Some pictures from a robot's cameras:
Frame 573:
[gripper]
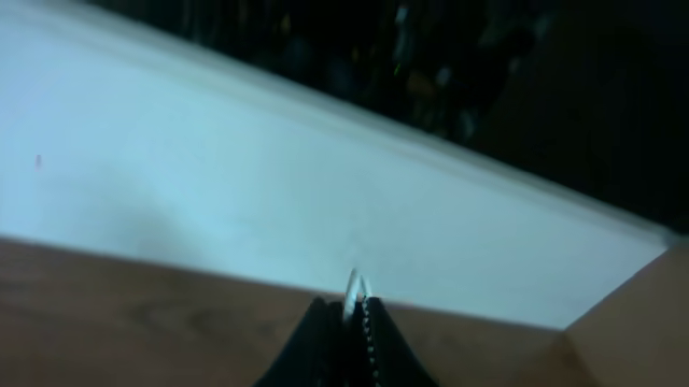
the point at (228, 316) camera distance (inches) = 24
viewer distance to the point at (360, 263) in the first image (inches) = 28
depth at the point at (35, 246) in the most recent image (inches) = 22
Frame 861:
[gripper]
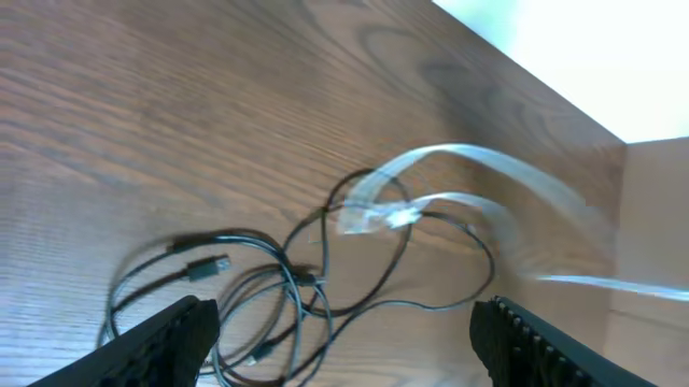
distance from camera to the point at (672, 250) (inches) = 29
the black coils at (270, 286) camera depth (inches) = 14
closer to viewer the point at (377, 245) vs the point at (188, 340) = point at (188, 340)
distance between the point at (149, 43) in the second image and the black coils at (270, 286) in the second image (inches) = 10
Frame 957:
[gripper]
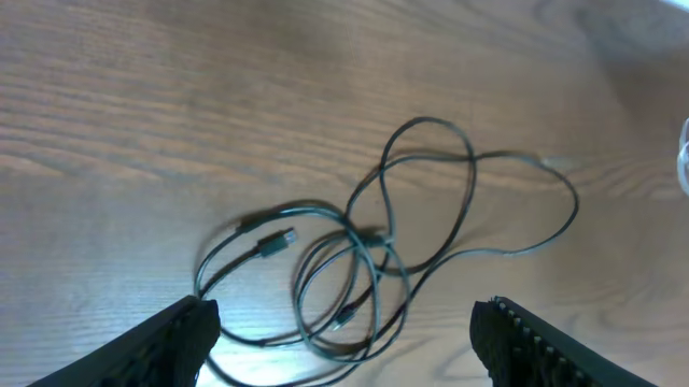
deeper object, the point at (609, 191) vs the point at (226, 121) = point at (609, 191)
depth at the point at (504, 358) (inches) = 3
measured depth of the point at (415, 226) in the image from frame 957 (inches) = 16
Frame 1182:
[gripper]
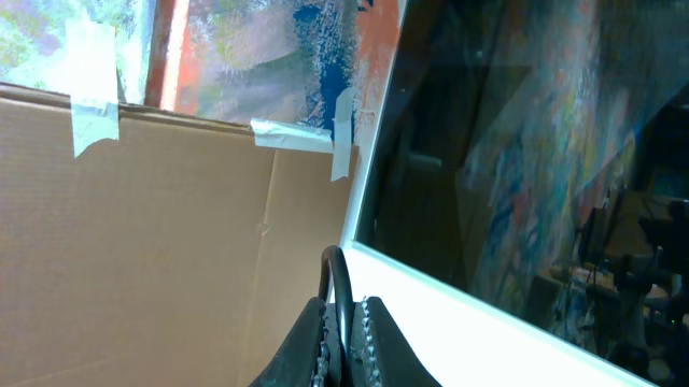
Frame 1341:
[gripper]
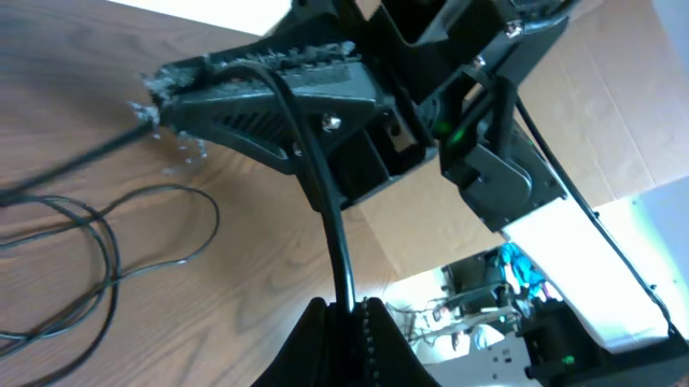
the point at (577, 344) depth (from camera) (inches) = 13
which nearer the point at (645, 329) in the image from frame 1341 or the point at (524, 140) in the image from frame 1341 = point at (524, 140) in the image from frame 1341
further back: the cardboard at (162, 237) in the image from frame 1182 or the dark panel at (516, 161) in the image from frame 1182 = dark panel
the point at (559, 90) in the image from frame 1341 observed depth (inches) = 31
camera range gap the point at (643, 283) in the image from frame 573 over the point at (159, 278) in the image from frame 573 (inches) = 10
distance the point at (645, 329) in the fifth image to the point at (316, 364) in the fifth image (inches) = 13
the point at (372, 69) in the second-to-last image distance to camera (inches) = 29
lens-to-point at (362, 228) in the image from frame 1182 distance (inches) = 33
